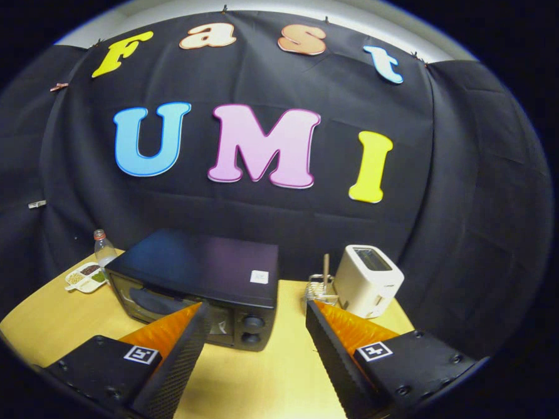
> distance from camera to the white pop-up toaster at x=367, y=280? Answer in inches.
Close to 15.9 in.
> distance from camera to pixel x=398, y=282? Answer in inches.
Close to 15.6 in.
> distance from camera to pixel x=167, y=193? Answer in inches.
Close to 27.3 in.
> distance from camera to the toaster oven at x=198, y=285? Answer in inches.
Close to 11.3 in.
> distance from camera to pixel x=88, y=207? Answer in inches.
Close to 24.6 in.
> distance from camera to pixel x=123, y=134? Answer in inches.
Close to 23.4 in.
